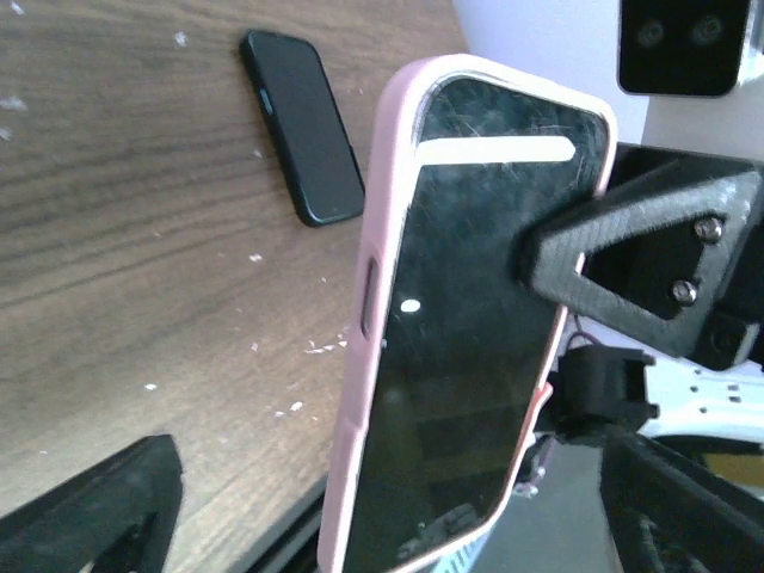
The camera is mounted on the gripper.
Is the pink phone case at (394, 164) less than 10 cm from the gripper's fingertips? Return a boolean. True
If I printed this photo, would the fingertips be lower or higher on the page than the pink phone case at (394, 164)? Lower
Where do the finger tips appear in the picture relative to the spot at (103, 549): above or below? Above
